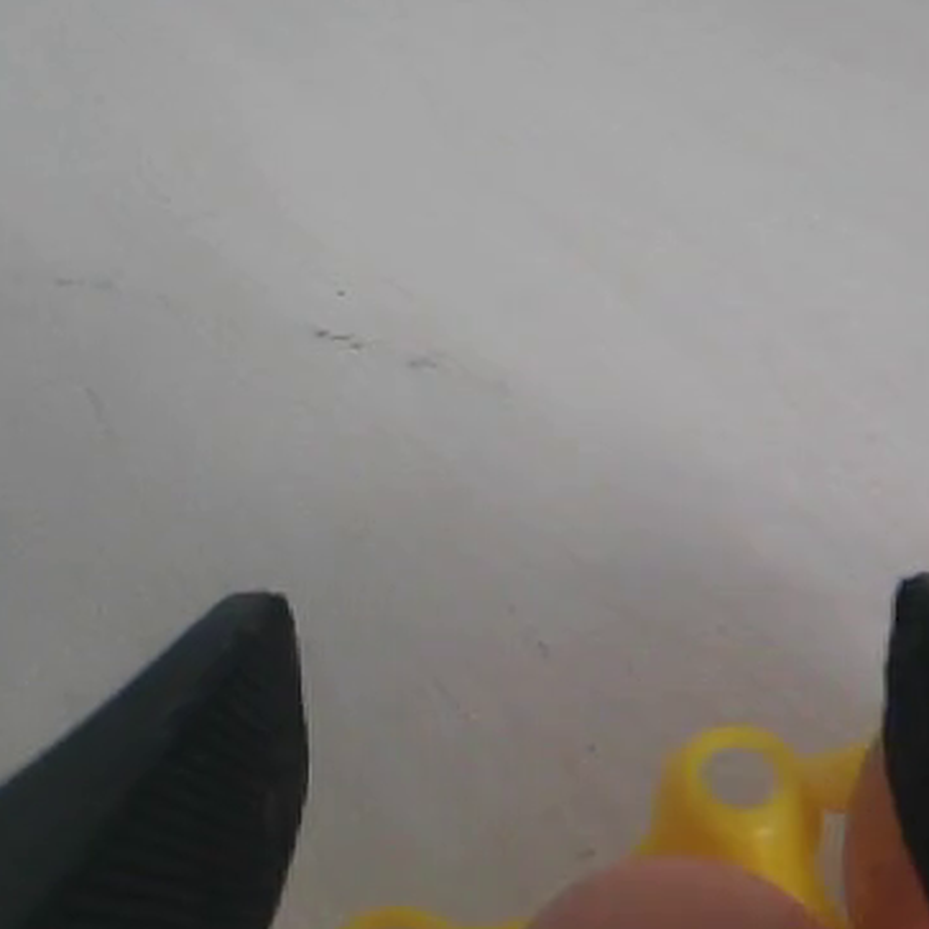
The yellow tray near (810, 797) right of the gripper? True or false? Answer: true
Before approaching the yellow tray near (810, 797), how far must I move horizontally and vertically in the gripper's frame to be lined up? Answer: The gripper should go 2.9 centimetres right and 4.1 centimetres down.
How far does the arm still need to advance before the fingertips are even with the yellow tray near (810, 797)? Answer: Around 3.1 centimetres forward.
